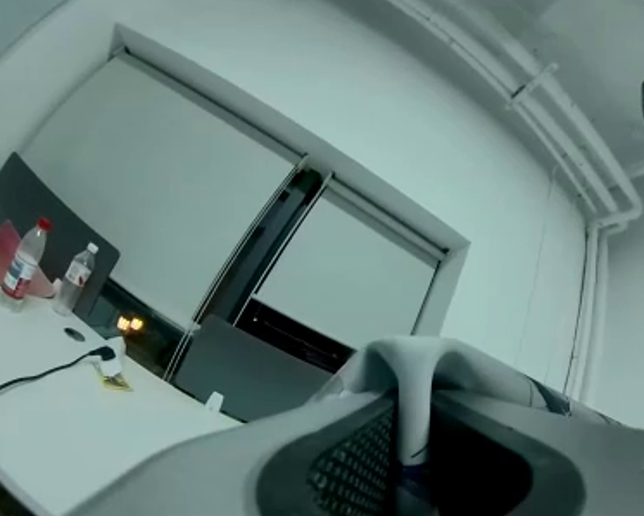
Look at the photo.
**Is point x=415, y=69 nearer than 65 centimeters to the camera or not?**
no

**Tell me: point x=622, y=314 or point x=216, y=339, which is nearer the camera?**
point x=216, y=339

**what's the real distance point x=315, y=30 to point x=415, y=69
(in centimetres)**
60.9 centimeters

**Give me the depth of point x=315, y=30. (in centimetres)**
119.5 centimeters

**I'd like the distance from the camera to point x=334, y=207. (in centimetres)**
119.2 centimeters

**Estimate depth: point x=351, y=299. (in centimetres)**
111.4 centimeters

